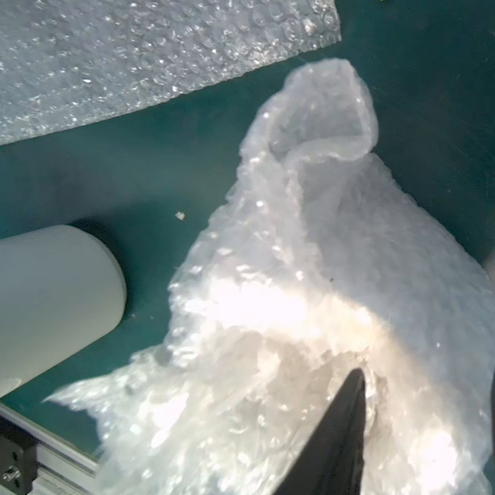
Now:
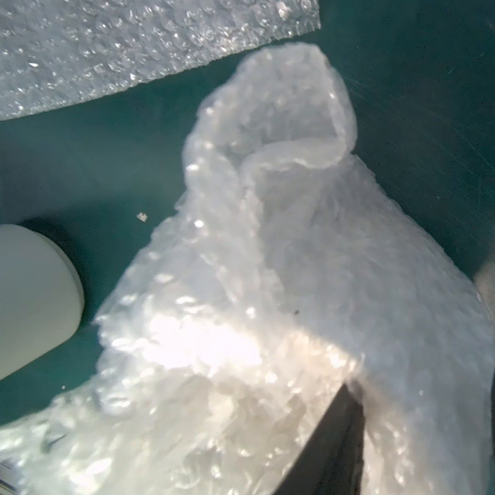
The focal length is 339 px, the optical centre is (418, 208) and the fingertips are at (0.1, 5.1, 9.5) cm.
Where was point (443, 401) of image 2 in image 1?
[456, 354]
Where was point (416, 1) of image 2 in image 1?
[426, 14]
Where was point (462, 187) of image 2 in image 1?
[470, 180]
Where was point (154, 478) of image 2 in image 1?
[214, 421]
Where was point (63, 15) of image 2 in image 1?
[114, 36]
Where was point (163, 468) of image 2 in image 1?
[220, 413]
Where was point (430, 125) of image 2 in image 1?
[441, 124]
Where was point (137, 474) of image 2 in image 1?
[202, 415]
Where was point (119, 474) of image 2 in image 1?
[189, 412]
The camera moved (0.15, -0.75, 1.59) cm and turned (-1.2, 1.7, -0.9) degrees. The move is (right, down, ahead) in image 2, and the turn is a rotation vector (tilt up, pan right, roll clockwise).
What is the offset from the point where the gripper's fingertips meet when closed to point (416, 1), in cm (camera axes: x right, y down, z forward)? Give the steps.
Same point in image 1: (426, 14)
Lens distortion: small
Corrected for the turn = (426, 14) rotated by (1.2, -1.7, 0.9) degrees = (419, 5)
Disparity in y = 5 - 1 = 4 px, too small to triangulate
Depth by eye: about 14.8 cm
Right of the camera: about -0.1 cm
Down from the camera: about -8.4 cm
Offset = (right, down, depth) - fingertips = (-0.1, -8.4, 14.8) - (0.1, 5.1, 9.5) = (-0.2, -13.5, 5.3) cm
Would closing now pinch that exact spot? no
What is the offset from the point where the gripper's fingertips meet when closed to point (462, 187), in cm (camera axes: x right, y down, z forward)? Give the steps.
Same point in image 1: (470, 180)
Lens distortion: small
Corrected for the turn = (470, 180) rotated by (1.2, -1.7, 0.9) degrees = (460, 174)
Disparity in y = 174 - 187 = -13 px
Pixels from centre = 174 - 208 = -34 px
Depth = (focal length * move down - pixels from centre * move ahead) / disparity = (339 * (-0.75) - (-34) * 1.59) / (-13) = (-254.25 - (-54.06)) / (-13) = -200.19 / (-13) = 15.4 cm
Right of the camera = (x - centre x) * depth / focal length = (462 - 418) * 15.4 / 339 = 2.0 cm
Down from the camera = (y - centre y) * depth / focal length = (187 - 208) * 15.4 / 339 = -1.0 cm
Offset = (right, down, depth) - fingertips = (2.0, -1.0, 15.4) - (0.1, 5.1, 9.5) = (1.9, -6.1, 5.9) cm
Would closing now pinch that exact spot? no
